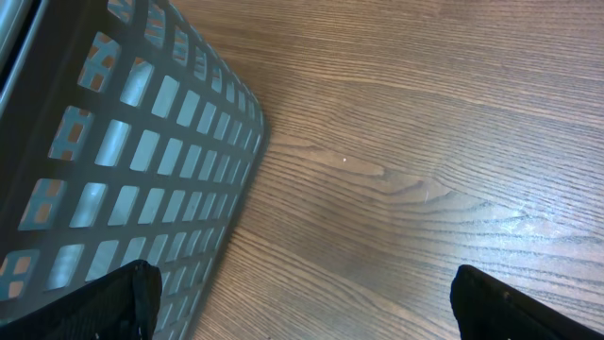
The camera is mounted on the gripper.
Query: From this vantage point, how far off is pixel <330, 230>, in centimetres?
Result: 33.3 cm from the camera.
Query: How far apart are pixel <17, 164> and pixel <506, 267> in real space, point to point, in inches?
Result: Around 13.8 in.
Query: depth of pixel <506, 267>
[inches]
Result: 10.8 in, roughly.
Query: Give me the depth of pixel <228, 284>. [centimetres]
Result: Estimated at 36.4 cm.
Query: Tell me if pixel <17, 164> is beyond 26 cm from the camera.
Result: no
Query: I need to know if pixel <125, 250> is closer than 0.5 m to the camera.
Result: yes
